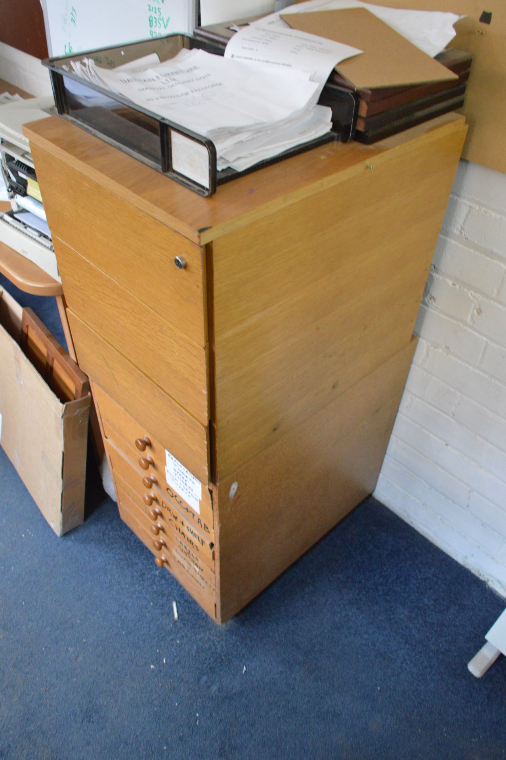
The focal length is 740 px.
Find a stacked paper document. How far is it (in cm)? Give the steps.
Pixel: (233, 95)
Edges: (74, 71), (329, 109)
Size in the image = sqrt((329 - 74)^2 + (109 - 71)^2) = 258 px
True size: about 31.0 cm
Depth = focal length * true size / size in the image = 740 * 31.0 / 258 = 88.9 cm
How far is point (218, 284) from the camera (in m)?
0.811
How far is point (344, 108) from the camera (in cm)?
90.7
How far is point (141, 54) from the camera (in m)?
0.993
